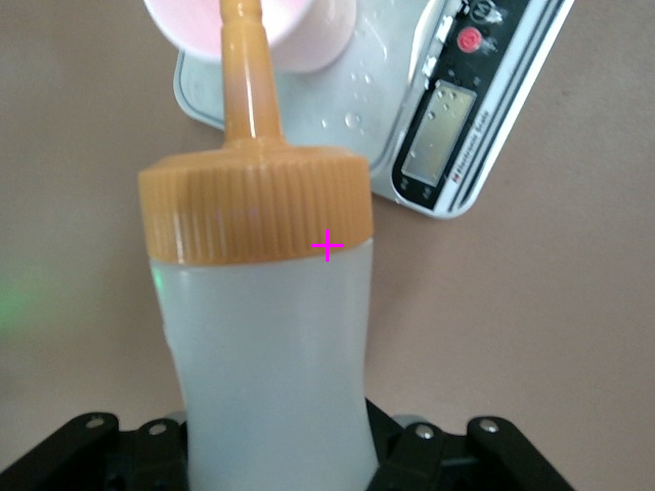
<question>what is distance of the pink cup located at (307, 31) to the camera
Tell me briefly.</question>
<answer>About 15.4 cm.</answer>
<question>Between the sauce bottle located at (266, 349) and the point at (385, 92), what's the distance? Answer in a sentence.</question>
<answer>The distance is about 18.2 cm.</answer>
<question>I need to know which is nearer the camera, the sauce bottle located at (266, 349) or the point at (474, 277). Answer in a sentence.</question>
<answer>That would be the sauce bottle located at (266, 349).</answer>
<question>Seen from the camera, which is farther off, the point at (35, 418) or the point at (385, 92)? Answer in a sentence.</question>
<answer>That would be the point at (35, 418).</answer>
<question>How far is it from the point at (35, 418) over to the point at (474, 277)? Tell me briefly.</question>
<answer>Roughly 49.1 cm in a straight line.</answer>
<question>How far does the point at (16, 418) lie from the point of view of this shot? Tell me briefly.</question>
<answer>44.9 cm from the camera.</answer>
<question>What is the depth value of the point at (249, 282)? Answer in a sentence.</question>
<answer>The point at (249, 282) sits about 6.7 cm away.</answer>
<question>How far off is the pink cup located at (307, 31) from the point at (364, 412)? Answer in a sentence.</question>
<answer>It comes to 14.0 cm.</answer>
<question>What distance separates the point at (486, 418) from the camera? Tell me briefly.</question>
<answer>Around 10.5 cm.</answer>
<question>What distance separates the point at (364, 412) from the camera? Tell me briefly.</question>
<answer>Depth: 11.8 cm.</answer>
